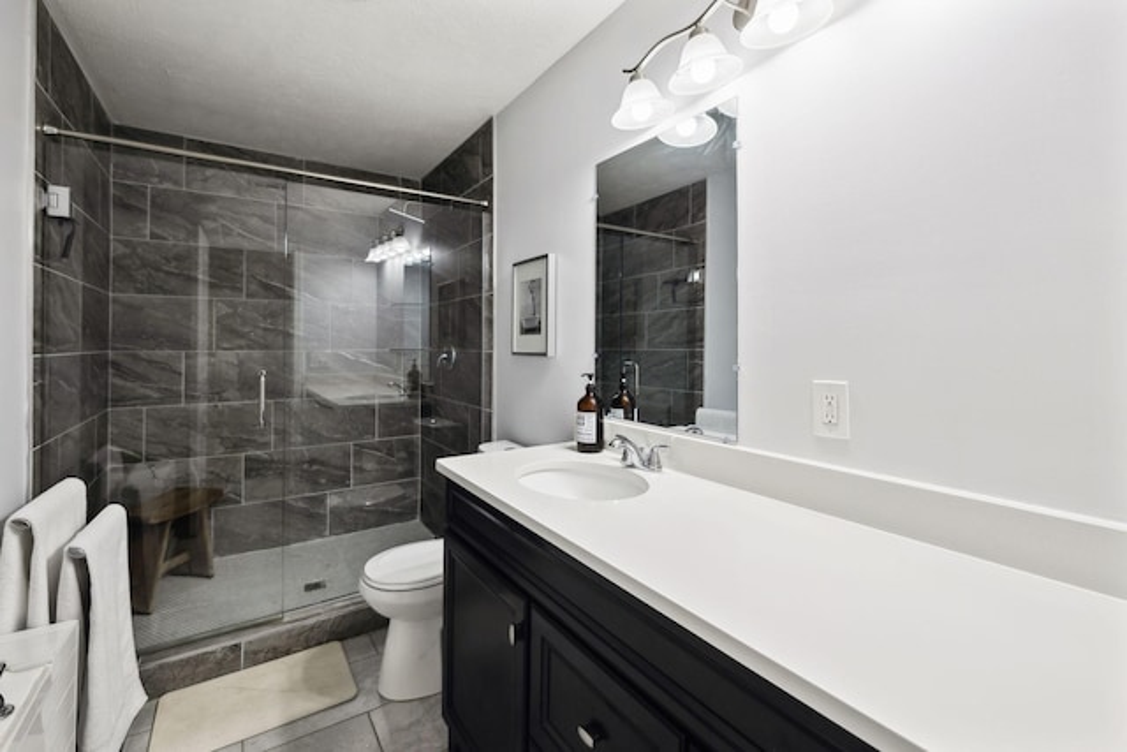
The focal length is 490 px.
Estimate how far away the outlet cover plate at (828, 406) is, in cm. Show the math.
Opposite edges: (830, 380), (830, 438)
True size ≈ 12.1 cm
Apparent size = 438 − 380 = 58 px
Distance = focal length × true size ÷ apparent size = 490 × 12.1 ÷ 58 = 102.2 cm
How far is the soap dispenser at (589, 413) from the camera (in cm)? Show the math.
Opposite edges: (589, 373), (589, 452)
True size ≈ 25.2 cm
Apparent size = 452 − 373 = 79 px
Distance = focal length × true size ÷ apparent size = 490 × 25.2 ÷ 79 = 156.3 cm
